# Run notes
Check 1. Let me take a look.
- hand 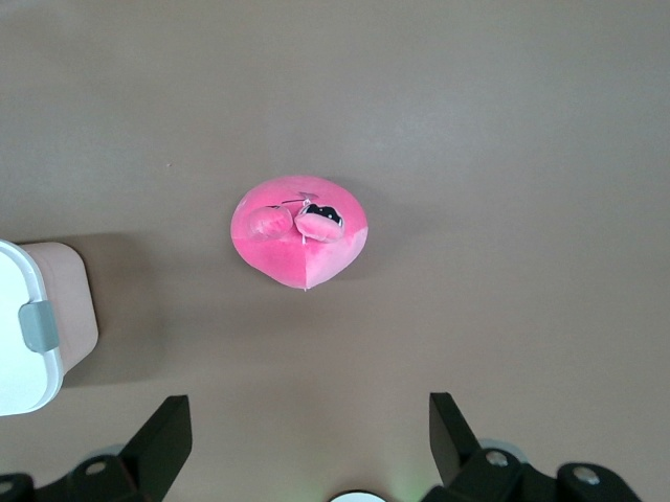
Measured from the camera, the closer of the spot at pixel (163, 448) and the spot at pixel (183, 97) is the spot at pixel (163, 448).
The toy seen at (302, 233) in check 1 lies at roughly 48 cm from the camera.
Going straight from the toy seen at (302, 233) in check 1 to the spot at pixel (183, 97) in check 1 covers 31 cm.
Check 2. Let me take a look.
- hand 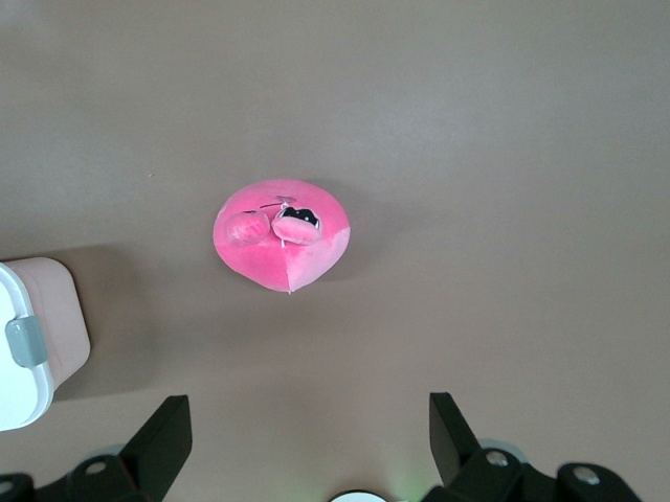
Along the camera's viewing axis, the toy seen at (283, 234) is 47 cm out.
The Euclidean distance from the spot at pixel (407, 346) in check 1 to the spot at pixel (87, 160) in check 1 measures 59 cm.
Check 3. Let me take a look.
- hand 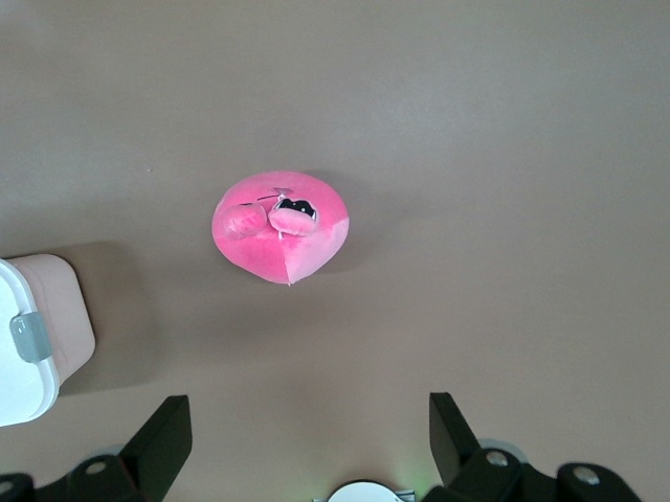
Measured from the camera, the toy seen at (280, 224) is 46 cm away.
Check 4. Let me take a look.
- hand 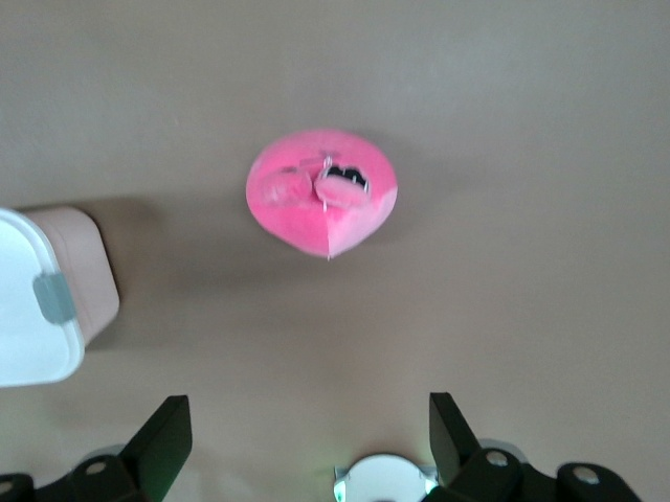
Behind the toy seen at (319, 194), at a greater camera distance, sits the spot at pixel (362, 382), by 26 cm.
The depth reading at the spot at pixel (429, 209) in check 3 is 63 cm.
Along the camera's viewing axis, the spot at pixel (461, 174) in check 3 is 61 cm out.
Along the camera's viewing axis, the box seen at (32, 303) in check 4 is 50 cm out.
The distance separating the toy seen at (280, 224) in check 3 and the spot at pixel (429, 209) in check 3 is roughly 27 cm.
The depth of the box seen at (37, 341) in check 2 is 53 cm.
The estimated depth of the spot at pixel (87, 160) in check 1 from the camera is 63 cm.
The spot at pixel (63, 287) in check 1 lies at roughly 58 cm from the camera.
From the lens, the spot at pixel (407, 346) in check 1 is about 67 cm away.
